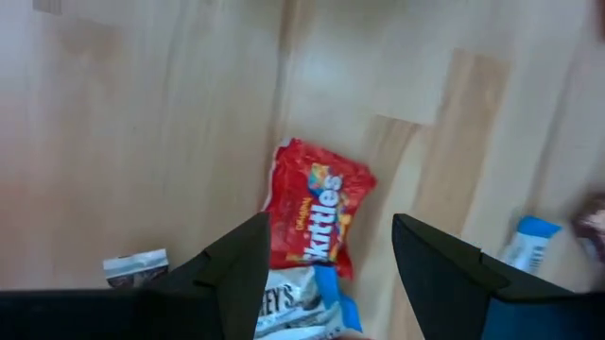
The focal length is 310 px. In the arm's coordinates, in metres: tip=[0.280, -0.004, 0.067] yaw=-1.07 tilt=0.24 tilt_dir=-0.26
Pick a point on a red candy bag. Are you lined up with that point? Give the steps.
Red candy bag: pixel (322, 183)
Going straight down, the gripper lands at: (305, 187)
Offset right in the picture ≈ 0.010 m
Offset up in the picture ≈ 0.001 m
Picture right, in the arm's axes = (cos(yaw), sin(yaw)) = (cos(-1.07), sin(-1.07)) = (0.480, -0.877)
Picture up, in the arm's axes = (-sin(yaw), cos(yaw)) = (0.877, 0.480)
Move = offset right × picture right + offset up × picture up = 0.010 × (0.480, -0.877) + 0.001 × (0.877, 0.480) = (0.006, -0.008) m
Goal = tip + move = (0.280, -0.004) + (0.006, -0.008) = (0.286, -0.012) m
Distance to move = √(0.006² + (-0.008)²) = 0.010 m
Lined up (within 0.02 m)? 0.010 < 0.02, so yes
